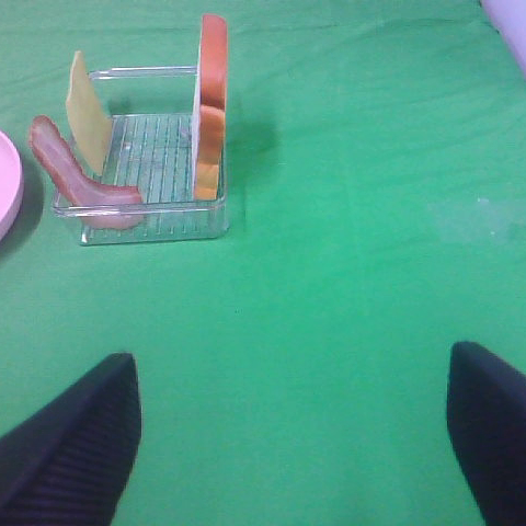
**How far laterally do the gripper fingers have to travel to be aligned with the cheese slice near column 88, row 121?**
left: 6.8 inches

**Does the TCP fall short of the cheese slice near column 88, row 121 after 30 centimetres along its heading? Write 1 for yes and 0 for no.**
1

